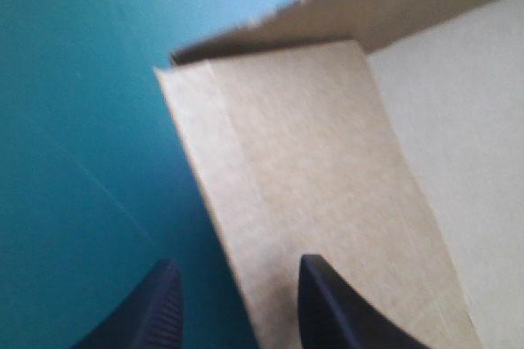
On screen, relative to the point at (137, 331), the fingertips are higher.
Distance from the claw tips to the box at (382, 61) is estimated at 143 mm.
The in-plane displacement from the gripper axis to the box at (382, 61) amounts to 70 mm to the right and 47 mm up.
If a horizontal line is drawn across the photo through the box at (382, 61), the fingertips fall below it.
